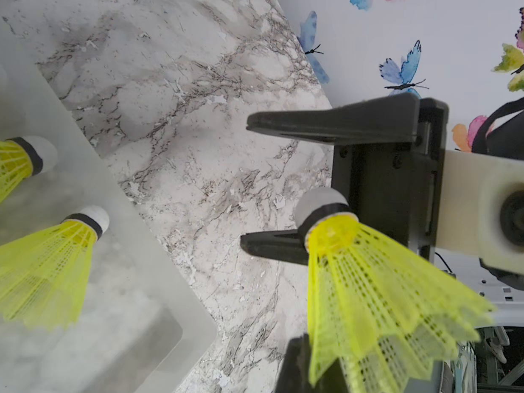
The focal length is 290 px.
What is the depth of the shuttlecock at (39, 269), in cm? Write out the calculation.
True span: about 6.6 cm
Opposite edges: (25, 236), (65, 326)
Span in pixels = sqrt((65 - 25)^2 + (326 - 236)^2) = 98 px
Distance from the camera = focal length * true span / span in pixels = 290 * 6.6 / 98 = 19.5 cm
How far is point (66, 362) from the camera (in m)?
0.201
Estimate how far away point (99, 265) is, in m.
0.231
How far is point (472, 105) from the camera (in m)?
0.562
